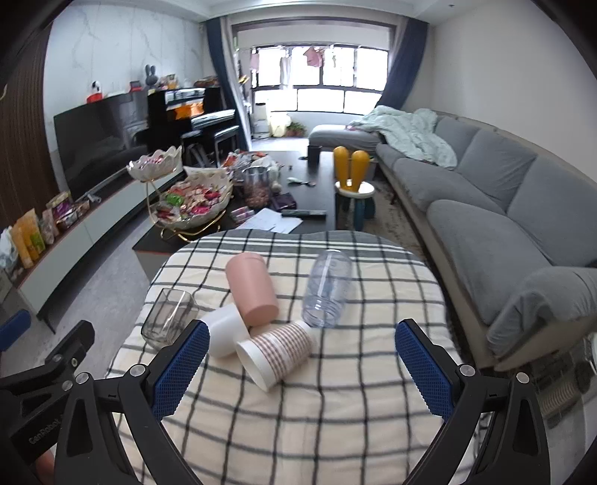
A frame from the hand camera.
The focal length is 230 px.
- Locate the pink cup and estimate the distance from the camera (centimetres).
- <252, 287>, 33.2 centimetres
- What's the depth to the striped paper cup?
- 25.4 centimetres
- How much distance separates the camera from the white cup at <224, 332>?
- 27.7 centimetres
- closer to camera: the small stool at <355, 194> or the spot at <422, 118>?
- The small stool at <355, 194>
- What's the depth of the spot at <273, 99> in this frame?
- 377.9 centimetres
